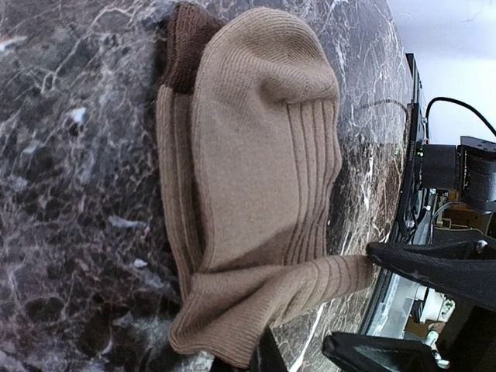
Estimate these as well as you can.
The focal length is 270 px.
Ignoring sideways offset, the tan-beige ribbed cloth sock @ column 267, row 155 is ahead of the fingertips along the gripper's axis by 29mm.
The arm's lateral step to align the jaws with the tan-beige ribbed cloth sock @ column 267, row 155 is 7mm to the right.
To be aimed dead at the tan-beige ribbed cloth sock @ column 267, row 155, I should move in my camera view up.
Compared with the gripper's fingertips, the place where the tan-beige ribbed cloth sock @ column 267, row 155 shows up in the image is higher.
